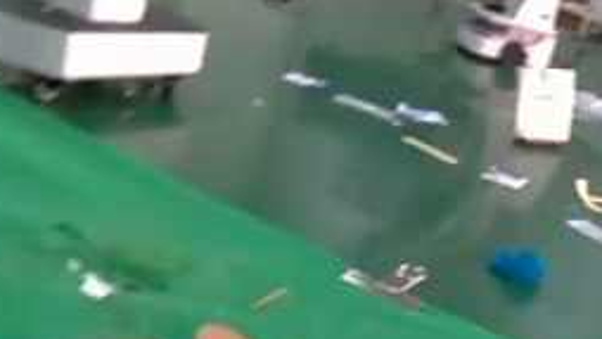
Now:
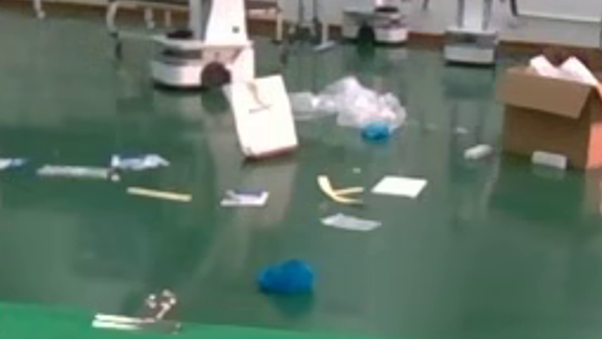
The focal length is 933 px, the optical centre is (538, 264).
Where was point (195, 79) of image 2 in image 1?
[494, 52]
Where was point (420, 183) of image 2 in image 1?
out of view
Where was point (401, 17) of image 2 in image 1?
out of view
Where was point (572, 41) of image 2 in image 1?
out of view
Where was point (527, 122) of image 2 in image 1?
out of view
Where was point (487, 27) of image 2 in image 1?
out of view
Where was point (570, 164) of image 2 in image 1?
out of view
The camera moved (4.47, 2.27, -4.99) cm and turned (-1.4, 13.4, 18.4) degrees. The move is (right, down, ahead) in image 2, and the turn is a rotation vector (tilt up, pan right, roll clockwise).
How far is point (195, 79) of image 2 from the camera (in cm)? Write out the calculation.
In image 1: (494, 52)
Lens distortion: small
With the camera's turn undone = (494, 52) rotated by (1.4, -13.4, -18.4) degrees = (198, 80)
Shift in x = 198 - 195 = 3 px, too small to triangulate
Depth by eye ~ 519.0 cm
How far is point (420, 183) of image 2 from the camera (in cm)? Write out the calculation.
In image 1: out of view, so can't triangulate
Depth by eye ~ 395.5 cm
